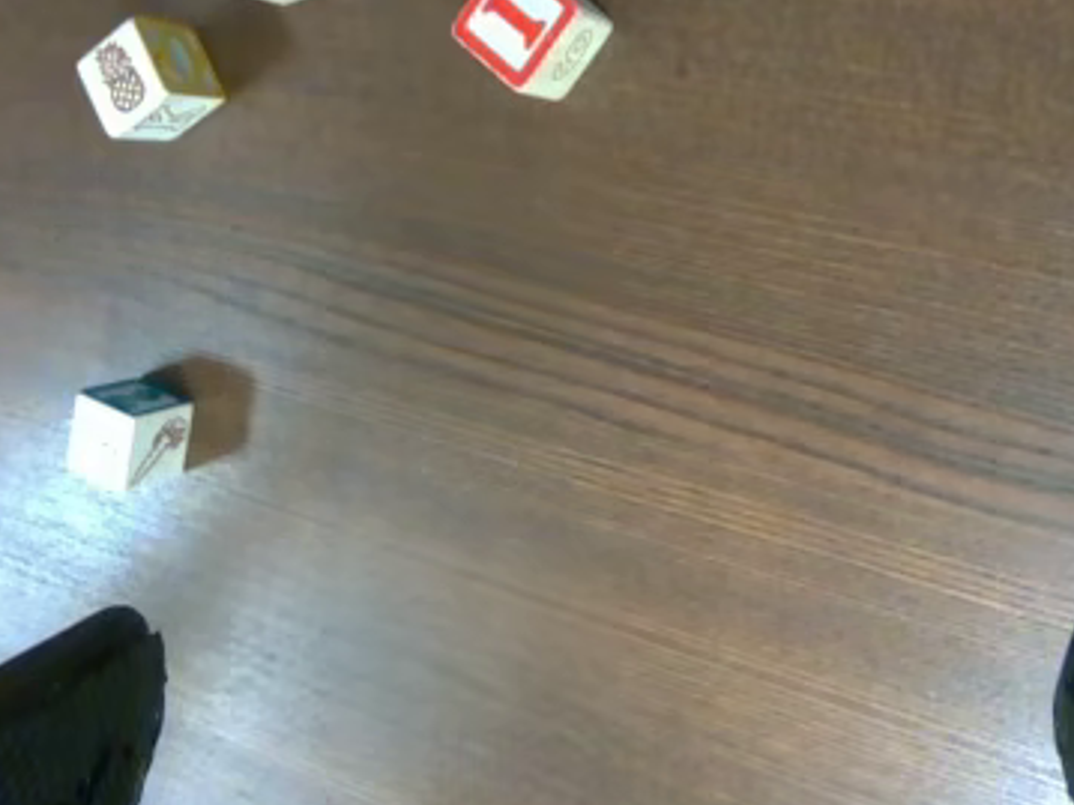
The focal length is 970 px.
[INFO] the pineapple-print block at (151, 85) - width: 41 mm
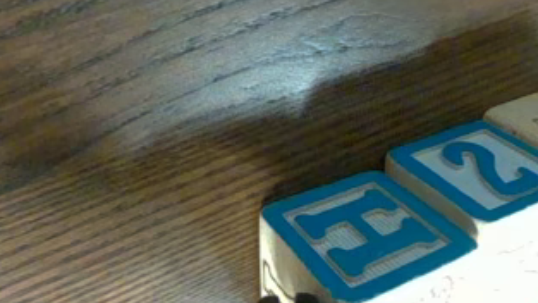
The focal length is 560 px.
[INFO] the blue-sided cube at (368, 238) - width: 32 mm
